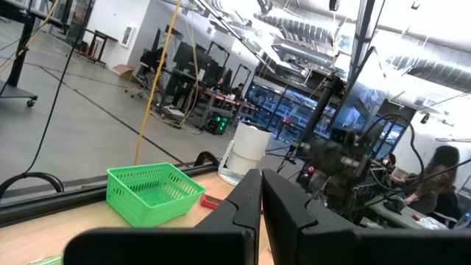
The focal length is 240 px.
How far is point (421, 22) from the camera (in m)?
2.912
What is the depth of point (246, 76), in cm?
471.6
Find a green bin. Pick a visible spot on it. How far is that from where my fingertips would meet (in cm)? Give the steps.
Where the fingertips would meet: at (259, 176), depth ≈ 11.0 cm
Green bin: at (152, 193), depth ≈ 47.0 cm
Ahead = object depth - fingertip depth = 47.0 - 11.0 = 36.0 cm
Right of the fingertips ≈ -17.7 cm
Down from the fingertips ≈ 9.8 cm
Straight-line distance = √(ahead² + right² + down²) = √(36.0² + (-17.7)² + 9.8²) = 41.3 cm
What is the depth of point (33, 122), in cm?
220.1
